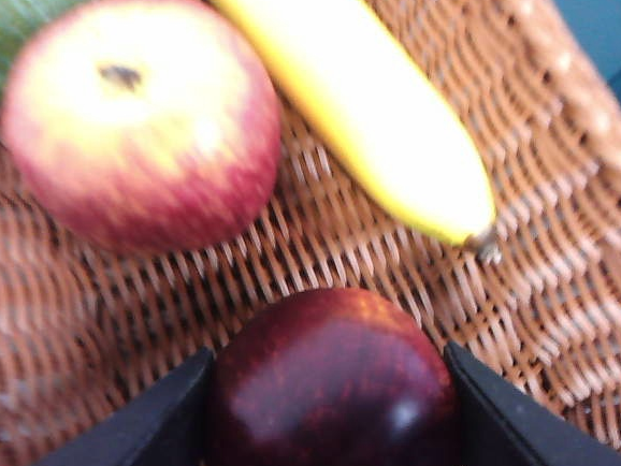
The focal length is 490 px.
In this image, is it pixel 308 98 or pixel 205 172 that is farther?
pixel 308 98

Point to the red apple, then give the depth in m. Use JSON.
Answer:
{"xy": [142, 117], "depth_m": 0.114}

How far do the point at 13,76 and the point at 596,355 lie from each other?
0.177 meters

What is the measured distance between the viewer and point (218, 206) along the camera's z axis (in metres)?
0.127

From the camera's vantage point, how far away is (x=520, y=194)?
0.153m

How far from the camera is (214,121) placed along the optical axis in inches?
4.67

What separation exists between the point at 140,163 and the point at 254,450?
67 millimetres

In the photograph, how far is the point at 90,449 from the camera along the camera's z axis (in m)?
0.079

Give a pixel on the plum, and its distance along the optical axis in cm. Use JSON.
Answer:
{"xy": [333, 396], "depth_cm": 9.5}

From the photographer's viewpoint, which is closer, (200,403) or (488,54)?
(200,403)

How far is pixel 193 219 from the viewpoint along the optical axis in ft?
0.410

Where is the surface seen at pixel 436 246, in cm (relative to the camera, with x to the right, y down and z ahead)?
(4.6, 0.5, 17.5)

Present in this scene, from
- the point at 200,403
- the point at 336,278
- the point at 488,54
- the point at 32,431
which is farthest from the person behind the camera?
the point at 336,278

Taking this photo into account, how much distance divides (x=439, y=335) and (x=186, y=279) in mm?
91

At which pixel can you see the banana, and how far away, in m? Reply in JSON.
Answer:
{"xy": [356, 106], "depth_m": 0.146}

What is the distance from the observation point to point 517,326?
0.541ft

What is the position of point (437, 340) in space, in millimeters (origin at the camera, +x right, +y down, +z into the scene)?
(44, 37, 166)

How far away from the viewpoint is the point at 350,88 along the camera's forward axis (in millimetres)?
147

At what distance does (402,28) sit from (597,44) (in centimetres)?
9.2

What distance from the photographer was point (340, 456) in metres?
0.093
